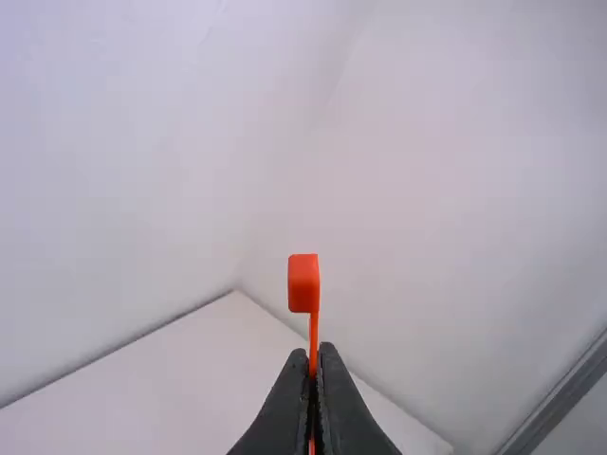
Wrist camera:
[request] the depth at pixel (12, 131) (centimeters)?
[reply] Approximately 34.4 centimeters
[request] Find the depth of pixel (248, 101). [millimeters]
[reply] Approximately 646 millimeters
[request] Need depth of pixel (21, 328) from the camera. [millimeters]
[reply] Approximately 471 millimeters
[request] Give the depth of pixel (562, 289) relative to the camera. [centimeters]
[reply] Approximately 78.3 centimeters
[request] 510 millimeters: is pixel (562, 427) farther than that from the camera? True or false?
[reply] True
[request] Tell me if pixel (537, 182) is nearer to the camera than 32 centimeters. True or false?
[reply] False
